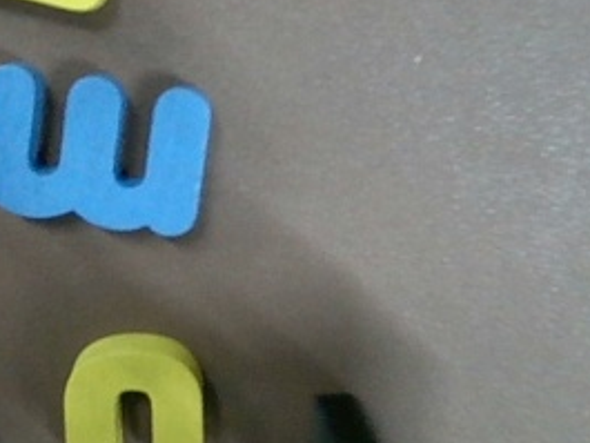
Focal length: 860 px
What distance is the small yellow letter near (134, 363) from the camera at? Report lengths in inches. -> 6
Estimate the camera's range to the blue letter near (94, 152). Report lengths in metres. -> 0.14
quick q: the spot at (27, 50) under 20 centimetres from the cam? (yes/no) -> Yes.
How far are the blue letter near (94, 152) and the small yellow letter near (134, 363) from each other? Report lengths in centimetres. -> 4
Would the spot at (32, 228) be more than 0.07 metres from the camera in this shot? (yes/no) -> Yes.
